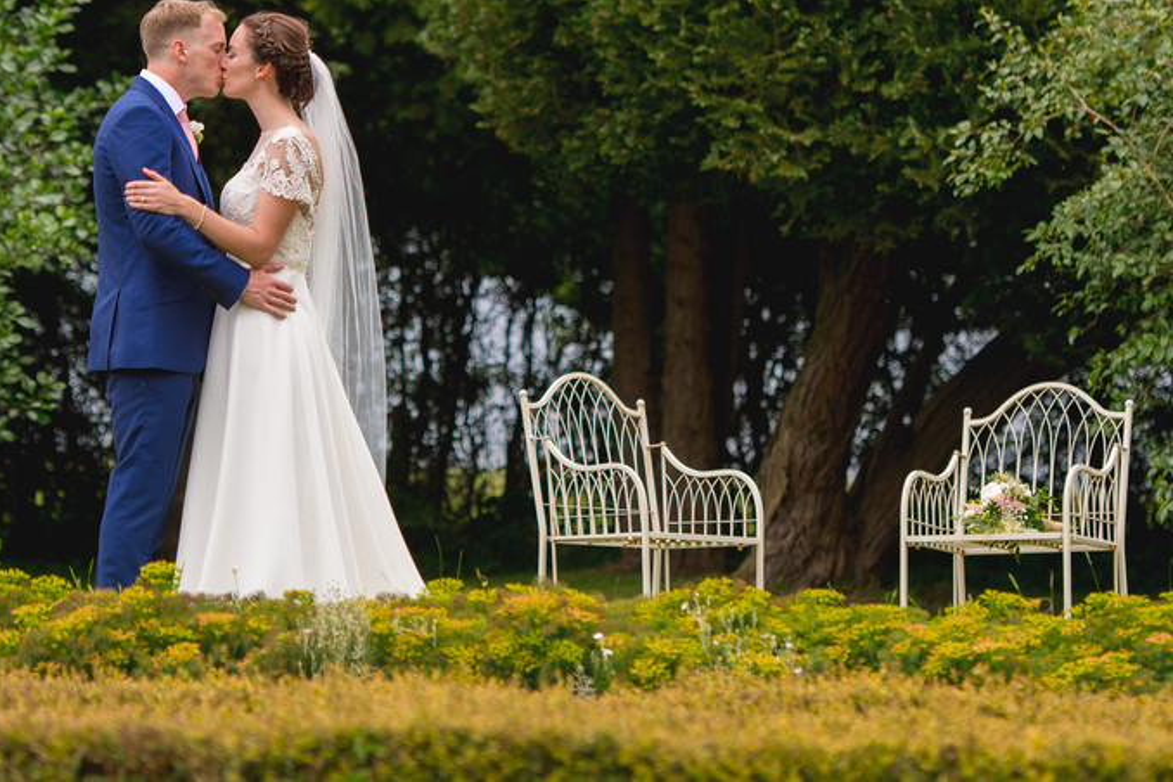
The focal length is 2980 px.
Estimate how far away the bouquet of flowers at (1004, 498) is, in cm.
1316.4
